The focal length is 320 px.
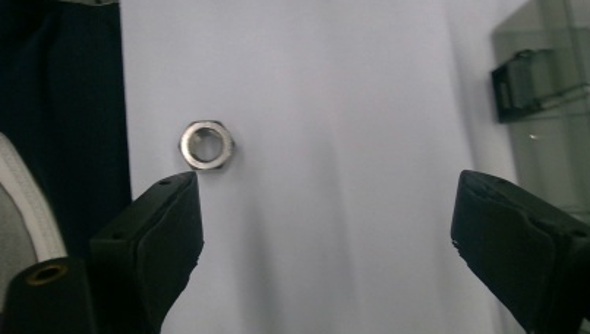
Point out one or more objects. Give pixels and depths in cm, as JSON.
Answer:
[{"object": "box latch", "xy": [523, 82], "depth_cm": 13.3}, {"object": "nut", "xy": [207, 145], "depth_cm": 14.4}]

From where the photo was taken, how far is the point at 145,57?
0.478ft

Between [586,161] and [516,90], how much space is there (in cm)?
3.9

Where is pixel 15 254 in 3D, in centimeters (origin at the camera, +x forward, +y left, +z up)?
(17.1, 15.0, -4.7)

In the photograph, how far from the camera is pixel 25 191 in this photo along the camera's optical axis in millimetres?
179

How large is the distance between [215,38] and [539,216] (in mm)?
141

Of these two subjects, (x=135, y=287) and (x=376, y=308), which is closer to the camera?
(x=135, y=287)

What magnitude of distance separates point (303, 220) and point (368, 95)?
6.7 cm

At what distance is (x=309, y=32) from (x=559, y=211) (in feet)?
0.410

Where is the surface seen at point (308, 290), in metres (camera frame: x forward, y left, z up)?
(0.140, -0.006, -0.055)

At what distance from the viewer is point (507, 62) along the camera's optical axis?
0.140 m

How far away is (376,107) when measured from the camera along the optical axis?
0.153 meters

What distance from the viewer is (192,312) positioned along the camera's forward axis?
0.442 feet

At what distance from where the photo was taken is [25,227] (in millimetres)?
179

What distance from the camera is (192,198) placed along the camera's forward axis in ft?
0.297

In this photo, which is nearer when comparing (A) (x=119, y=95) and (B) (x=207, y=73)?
(B) (x=207, y=73)

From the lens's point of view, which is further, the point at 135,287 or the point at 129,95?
the point at 129,95

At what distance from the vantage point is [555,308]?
6.1 cm
